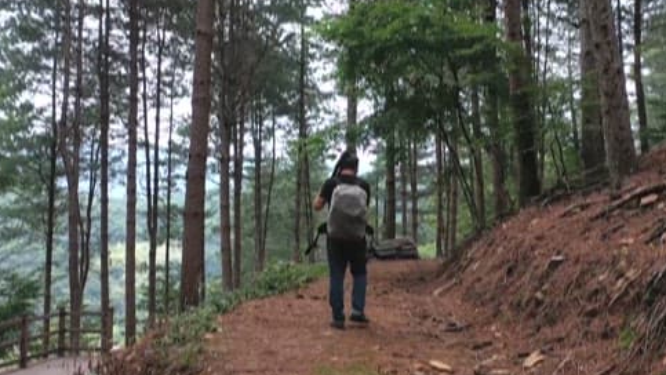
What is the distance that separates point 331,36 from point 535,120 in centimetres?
325

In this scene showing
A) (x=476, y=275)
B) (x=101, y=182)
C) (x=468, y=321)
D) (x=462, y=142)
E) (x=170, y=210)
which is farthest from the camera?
(x=170, y=210)

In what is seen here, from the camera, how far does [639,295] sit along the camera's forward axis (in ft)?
14.4

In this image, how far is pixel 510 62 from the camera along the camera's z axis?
31.9 ft

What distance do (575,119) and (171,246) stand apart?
23.6m

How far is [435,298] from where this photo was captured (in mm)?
8549

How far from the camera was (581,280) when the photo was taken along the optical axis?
17.6 feet

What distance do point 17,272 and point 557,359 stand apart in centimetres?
2078

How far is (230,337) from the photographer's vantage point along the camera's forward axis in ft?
19.2

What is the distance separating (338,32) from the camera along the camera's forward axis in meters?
9.93

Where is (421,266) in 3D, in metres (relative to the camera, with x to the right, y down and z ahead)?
(1.65, 1.48, 12.72)

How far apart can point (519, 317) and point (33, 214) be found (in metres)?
21.0

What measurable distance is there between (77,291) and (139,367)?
1637 centimetres

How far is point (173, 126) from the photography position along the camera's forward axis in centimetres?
2598

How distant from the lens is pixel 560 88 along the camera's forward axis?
9758 millimetres

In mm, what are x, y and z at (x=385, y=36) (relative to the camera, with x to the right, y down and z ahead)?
(733, -2109, 9502)

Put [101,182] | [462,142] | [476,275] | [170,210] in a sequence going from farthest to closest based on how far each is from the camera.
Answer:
[170,210] → [101,182] → [462,142] → [476,275]

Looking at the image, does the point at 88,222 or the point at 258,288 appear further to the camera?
the point at 88,222

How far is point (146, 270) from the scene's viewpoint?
1225 inches

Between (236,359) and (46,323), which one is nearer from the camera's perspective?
(236,359)

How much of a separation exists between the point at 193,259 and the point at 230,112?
10.3 metres

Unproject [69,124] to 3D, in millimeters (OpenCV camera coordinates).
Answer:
(-8199, -1954, 21335)

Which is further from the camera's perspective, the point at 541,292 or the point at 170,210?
the point at 170,210
